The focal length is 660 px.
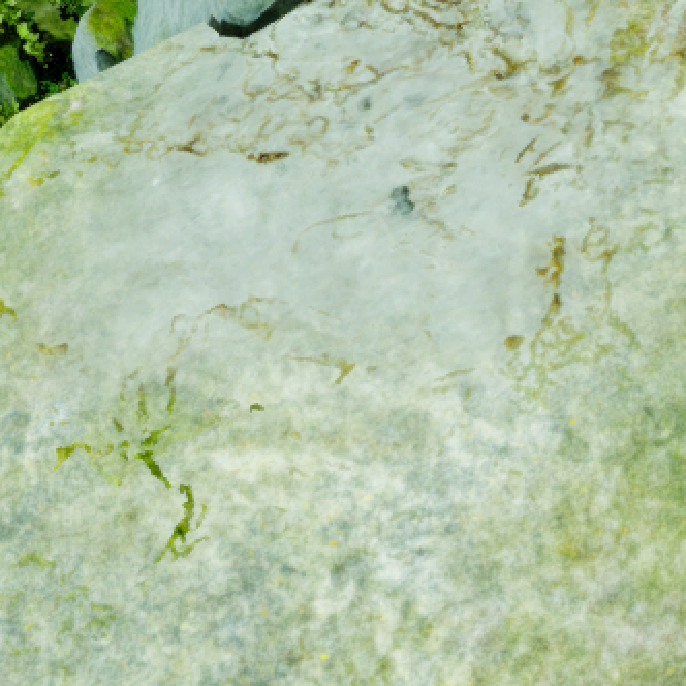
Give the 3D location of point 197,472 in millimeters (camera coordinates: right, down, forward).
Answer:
(-1265, 1073, 5718)

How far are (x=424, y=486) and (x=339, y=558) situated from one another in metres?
0.90

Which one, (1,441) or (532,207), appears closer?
(532,207)

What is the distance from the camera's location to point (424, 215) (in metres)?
5.66

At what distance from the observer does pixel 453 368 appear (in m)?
5.53

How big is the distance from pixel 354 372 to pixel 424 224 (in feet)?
4.59

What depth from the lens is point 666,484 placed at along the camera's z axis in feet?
17.9

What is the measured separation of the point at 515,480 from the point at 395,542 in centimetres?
107

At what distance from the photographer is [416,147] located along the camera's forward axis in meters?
5.82

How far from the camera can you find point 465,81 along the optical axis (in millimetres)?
5845

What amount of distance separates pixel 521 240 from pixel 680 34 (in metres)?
2.21

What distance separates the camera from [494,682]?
550 cm

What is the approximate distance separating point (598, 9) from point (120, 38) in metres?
6.32

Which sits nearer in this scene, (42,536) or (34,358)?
(42,536)

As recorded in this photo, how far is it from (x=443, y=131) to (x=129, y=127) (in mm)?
3189

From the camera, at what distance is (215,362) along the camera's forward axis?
19.0 ft

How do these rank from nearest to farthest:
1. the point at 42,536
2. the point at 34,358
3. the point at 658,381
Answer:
the point at 658,381 → the point at 42,536 → the point at 34,358

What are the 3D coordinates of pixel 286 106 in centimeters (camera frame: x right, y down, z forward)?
(-56, -231, 618)

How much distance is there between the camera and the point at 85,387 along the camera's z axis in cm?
599

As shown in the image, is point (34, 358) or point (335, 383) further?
point (34, 358)

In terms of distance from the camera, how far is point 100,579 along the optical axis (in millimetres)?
5747

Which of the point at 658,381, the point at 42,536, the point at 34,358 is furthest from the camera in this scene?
the point at 34,358

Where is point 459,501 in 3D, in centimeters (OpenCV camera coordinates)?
(90, 122, 551)
